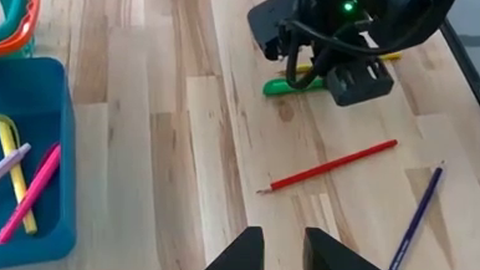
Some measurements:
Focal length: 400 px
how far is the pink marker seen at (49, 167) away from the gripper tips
I estimate 35.1cm.
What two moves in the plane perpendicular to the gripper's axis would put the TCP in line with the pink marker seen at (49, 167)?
The gripper should go 20.9cm to the left and 6.8cm down.
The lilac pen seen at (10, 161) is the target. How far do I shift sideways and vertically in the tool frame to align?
To center the lilac pen seen at (10, 161) on the tool axis, the gripper moves 23.9cm to the left and 5.9cm down.
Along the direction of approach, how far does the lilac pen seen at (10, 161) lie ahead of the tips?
26.2cm or so.
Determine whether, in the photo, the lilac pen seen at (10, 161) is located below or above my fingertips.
In the photo, the lilac pen seen at (10, 161) is above the fingertips.
